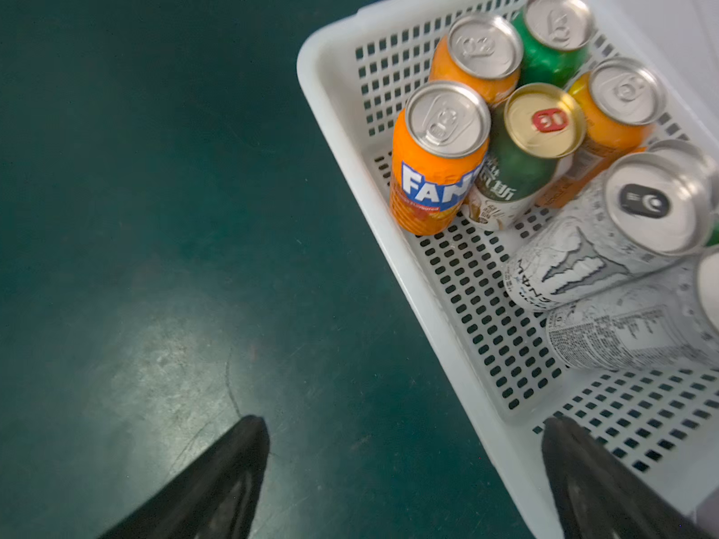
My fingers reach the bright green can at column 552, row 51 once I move 12 cm right, 12 cm up and 22 cm forward.
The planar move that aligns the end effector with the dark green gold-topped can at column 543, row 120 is 10 cm right and 8 cm up.
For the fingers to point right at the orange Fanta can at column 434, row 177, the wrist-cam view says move up.
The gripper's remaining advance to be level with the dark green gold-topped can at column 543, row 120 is 17 cm.
